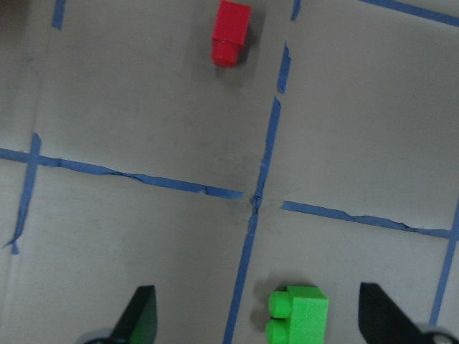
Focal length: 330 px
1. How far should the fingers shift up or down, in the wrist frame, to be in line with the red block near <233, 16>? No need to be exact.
up 188 millimeters
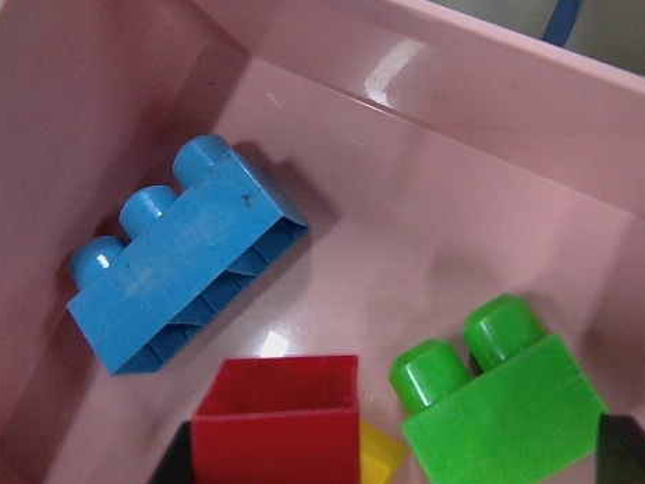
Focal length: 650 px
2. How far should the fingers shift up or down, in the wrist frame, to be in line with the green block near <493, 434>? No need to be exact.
down 26 millimeters
